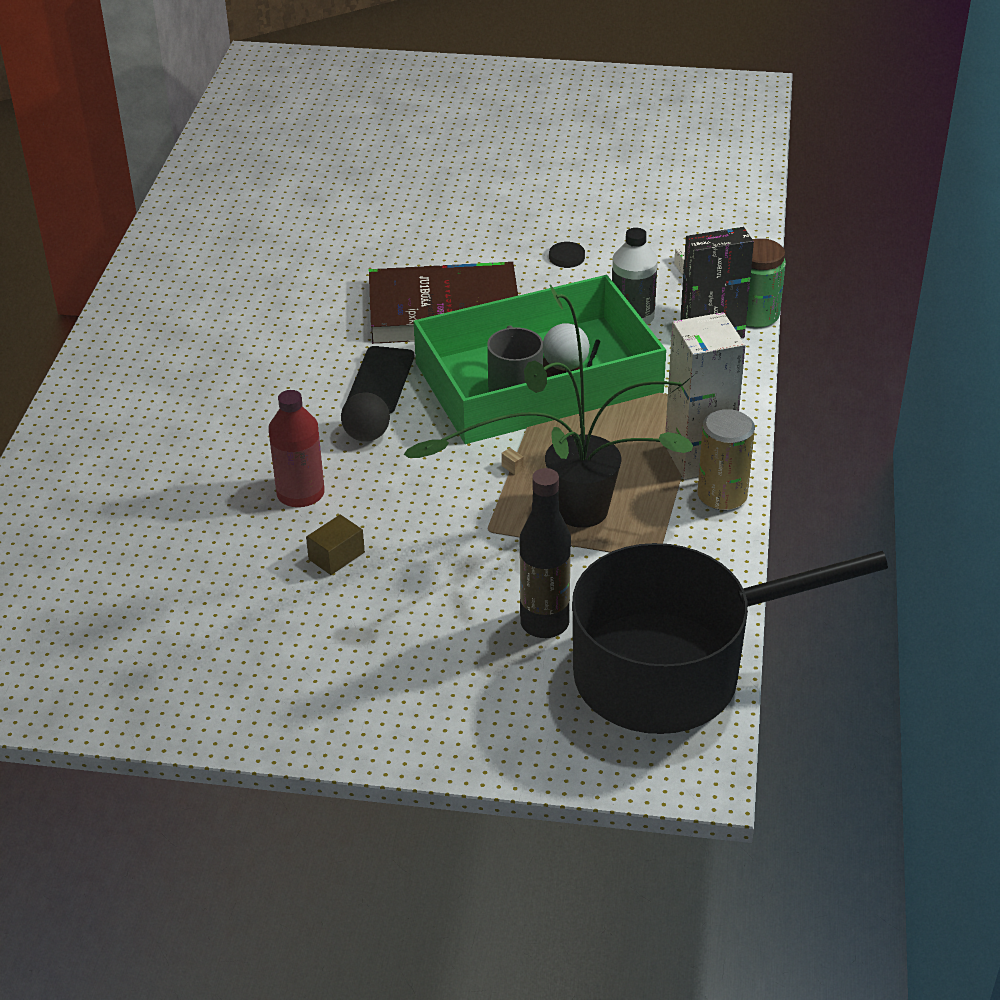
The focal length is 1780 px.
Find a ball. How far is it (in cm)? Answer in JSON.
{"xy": [365, 417], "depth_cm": 239.5}
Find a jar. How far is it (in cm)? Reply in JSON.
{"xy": [765, 283], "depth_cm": 257.1}
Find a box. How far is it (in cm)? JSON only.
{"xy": [711, 382], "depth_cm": 227.2}
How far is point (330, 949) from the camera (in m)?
2.847
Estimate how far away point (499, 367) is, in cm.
243.7
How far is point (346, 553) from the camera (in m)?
2.244
